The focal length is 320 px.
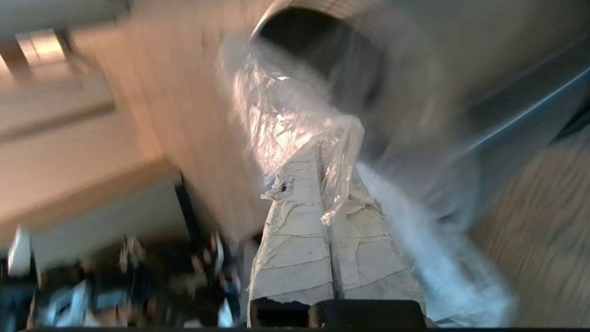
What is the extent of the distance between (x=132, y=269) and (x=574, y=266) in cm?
79.9

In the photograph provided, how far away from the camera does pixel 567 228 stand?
0.40 meters

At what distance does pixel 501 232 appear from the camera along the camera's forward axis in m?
0.47

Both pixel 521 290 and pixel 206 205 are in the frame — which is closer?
pixel 521 290

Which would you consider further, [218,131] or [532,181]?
[218,131]

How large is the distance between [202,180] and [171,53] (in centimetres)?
54.5

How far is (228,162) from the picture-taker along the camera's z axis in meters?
1.13

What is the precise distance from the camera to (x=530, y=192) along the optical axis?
41.8 cm

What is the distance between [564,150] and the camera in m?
0.38

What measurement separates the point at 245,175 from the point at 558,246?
0.83m

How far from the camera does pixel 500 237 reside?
468 millimetres

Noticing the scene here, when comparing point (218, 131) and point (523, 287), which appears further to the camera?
point (218, 131)

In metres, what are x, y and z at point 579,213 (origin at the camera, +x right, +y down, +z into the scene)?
(0.342, 0.058, 0.384)

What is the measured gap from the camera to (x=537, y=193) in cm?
41.1

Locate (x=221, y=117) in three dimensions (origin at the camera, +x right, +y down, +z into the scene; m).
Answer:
(-0.252, -0.163, 1.076)

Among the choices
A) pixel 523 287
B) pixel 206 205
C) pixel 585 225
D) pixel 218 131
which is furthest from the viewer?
pixel 206 205

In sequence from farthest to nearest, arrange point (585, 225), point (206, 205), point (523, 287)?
point (206, 205)
point (523, 287)
point (585, 225)

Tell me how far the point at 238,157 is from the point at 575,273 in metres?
0.87

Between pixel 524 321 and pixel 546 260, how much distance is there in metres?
0.12

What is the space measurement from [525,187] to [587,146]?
0.274 feet

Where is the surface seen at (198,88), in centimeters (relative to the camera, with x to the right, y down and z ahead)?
(-34.5, -27.8, 113.4)

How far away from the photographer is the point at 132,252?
0.75m

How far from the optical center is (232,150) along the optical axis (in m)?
1.08
